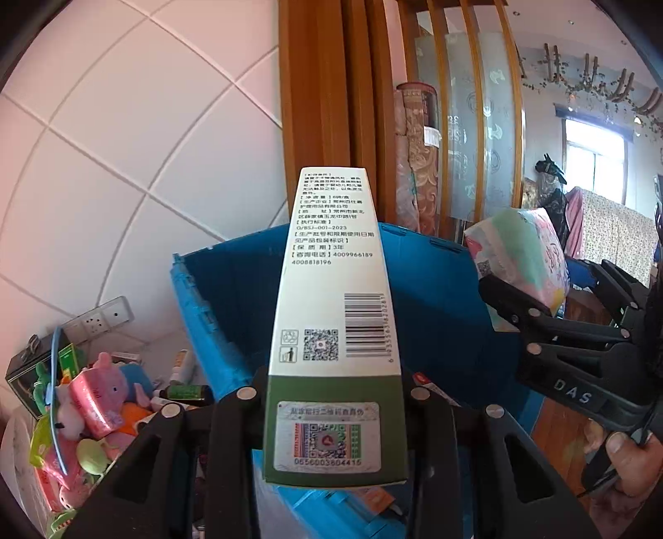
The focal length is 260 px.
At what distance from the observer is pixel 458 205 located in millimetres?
1144

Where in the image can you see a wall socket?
[100,319]

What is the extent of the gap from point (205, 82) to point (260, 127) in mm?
238

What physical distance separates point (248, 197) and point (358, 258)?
0.724m

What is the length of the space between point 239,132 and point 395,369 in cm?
78.7

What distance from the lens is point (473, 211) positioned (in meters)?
1.091

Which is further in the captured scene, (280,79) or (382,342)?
(280,79)

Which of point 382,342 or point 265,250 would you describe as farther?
point 265,250

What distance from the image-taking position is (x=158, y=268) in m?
0.623

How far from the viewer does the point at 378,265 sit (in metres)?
0.116

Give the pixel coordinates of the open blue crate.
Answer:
(435, 299)

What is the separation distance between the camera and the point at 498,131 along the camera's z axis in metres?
0.834

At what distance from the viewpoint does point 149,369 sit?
571 mm

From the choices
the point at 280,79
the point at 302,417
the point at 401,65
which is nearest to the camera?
the point at 302,417

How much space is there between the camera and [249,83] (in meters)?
0.582

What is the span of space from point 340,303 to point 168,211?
700 mm

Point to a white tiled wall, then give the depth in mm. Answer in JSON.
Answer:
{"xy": [124, 166], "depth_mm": 456}

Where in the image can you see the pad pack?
[518, 253]

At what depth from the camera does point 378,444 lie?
64mm

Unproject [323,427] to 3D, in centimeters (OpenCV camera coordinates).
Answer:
(-0.2, 4.4, 6.8)

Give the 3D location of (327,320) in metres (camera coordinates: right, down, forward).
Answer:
(-0.001, 0.015, 0.094)
